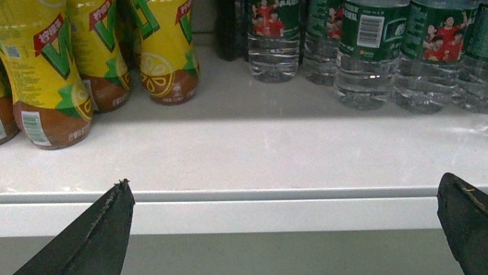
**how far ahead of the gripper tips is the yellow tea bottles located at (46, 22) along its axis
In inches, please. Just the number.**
8.5

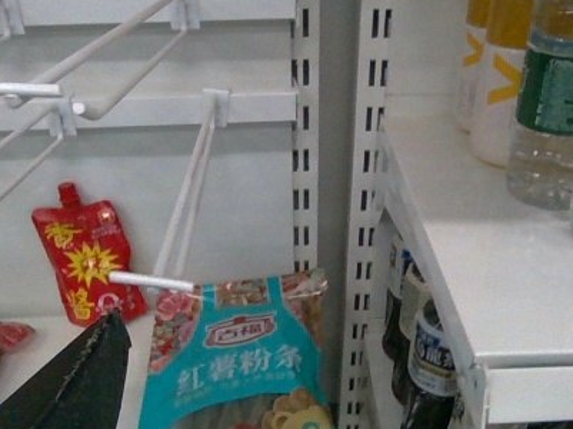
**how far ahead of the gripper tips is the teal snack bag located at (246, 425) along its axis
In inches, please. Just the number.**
9.9

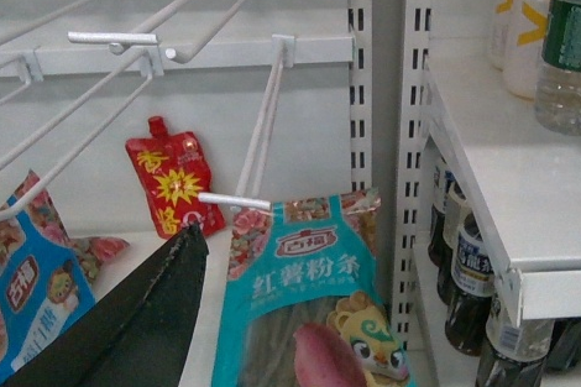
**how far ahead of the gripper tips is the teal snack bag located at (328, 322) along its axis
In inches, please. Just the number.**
10.0

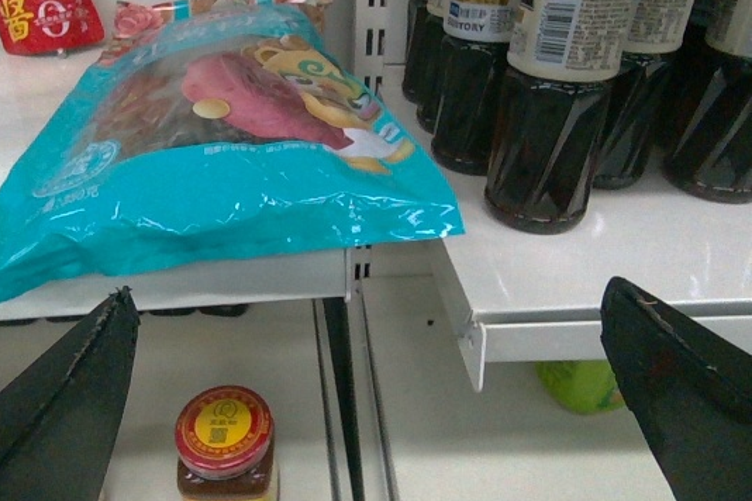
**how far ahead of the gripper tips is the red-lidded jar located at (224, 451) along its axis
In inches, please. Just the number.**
6.9

